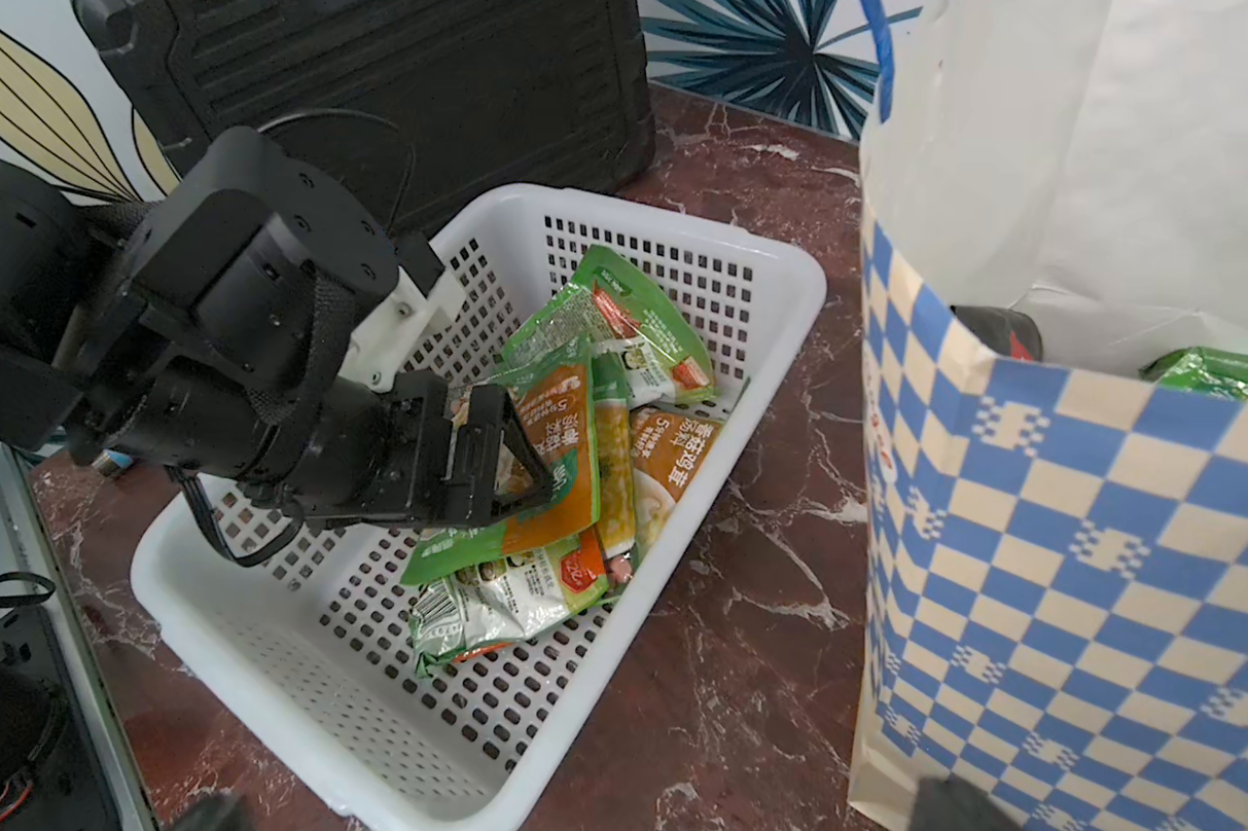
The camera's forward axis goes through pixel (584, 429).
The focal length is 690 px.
Query: Find the packet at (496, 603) in the camera frame (x right, y down, z forward) and report its coordinates in centimetres.
Result: (-4.8, 9.8, 40.1)
